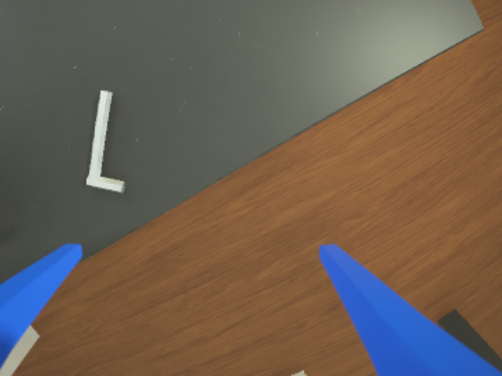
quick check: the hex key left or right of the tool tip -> left
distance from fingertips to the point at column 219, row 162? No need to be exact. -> 13 centimeters
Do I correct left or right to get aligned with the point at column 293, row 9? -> right
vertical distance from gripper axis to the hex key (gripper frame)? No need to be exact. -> 3 centimeters up
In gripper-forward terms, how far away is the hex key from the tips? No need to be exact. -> 12 centimeters
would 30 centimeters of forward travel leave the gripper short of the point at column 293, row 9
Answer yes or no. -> no
